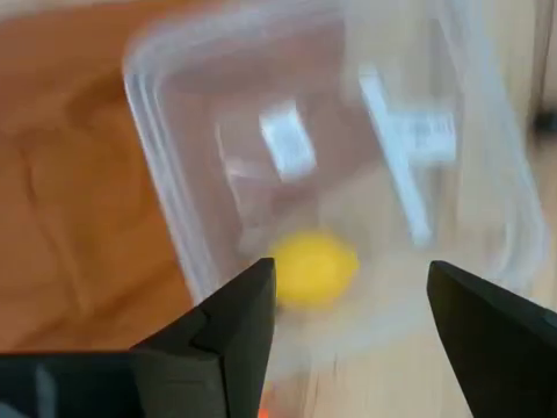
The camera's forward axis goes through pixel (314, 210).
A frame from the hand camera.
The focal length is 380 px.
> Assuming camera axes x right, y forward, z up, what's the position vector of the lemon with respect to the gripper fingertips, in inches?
(-0.4, 3.6, -0.5)
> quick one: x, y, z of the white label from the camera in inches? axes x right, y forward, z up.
(2.7, 9.8, 2.2)
